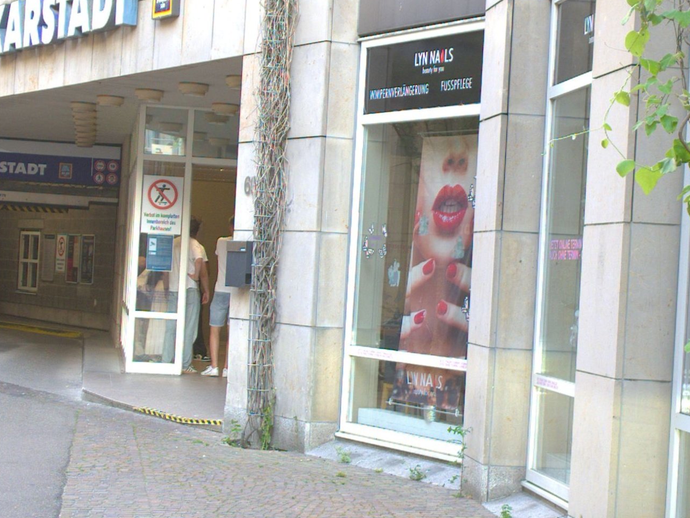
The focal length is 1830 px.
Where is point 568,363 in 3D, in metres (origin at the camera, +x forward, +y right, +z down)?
(11.73, 1.42, 0.66)

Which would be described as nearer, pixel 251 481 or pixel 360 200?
pixel 251 481

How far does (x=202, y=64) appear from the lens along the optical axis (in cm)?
1669

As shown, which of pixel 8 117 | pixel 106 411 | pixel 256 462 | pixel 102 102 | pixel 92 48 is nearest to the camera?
pixel 256 462

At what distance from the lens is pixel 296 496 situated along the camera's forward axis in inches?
468

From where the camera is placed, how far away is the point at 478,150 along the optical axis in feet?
44.8

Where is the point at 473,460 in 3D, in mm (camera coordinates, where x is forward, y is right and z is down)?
(12973, 908, 1418)

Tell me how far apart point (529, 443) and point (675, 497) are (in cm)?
296

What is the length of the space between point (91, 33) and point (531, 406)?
8.76 meters

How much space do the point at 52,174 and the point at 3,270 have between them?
9.16 metres

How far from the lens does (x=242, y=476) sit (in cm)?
1286

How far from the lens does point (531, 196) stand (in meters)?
11.7

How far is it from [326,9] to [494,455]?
4.48 meters

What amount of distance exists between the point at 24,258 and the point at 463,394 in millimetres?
23995

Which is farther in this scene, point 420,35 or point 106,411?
point 106,411

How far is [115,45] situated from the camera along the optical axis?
18711 mm

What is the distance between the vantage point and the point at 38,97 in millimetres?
21072

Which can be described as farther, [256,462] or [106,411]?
[106,411]

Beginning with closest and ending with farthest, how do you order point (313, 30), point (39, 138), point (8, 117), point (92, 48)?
1. point (313, 30)
2. point (92, 48)
3. point (8, 117)
4. point (39, 138)

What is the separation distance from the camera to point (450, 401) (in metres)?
13.5

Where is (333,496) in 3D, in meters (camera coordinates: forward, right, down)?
(11.92, -0.08, 1.54)

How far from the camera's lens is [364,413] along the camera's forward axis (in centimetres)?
1445

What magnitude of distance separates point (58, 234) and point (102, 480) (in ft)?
74.5
